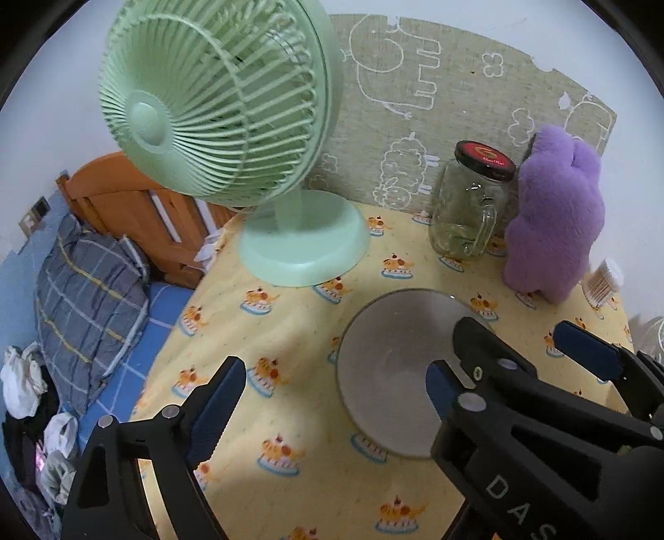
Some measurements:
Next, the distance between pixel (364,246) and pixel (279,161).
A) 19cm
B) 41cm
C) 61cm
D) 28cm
A
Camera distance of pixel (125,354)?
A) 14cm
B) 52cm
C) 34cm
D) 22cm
B
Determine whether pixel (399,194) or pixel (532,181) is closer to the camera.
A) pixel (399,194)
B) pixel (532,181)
B
